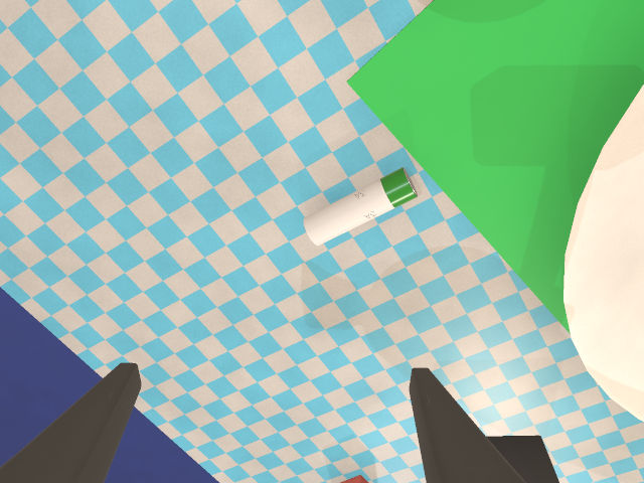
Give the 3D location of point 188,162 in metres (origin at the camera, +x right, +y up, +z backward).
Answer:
(-0.059, 0.035, -0.220)

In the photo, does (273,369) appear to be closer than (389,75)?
No

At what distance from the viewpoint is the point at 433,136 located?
20.8 cm

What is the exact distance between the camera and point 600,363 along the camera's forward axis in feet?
0.773

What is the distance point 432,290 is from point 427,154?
0.237 feet

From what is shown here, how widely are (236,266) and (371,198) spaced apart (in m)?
0.079

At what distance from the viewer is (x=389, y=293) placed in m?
0.250

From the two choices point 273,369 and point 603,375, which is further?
point 273,369

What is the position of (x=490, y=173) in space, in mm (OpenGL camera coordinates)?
(73, 29, -215)

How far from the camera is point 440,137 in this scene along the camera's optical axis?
0.681 ft

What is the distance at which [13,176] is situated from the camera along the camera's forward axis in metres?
0.227

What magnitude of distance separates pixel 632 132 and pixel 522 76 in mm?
44

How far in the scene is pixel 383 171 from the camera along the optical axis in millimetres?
218

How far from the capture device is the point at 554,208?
22.2cm

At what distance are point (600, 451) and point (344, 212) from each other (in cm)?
23.0

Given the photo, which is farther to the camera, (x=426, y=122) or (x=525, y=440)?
(x=525, y=440)

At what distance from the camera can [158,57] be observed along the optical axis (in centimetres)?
19.8
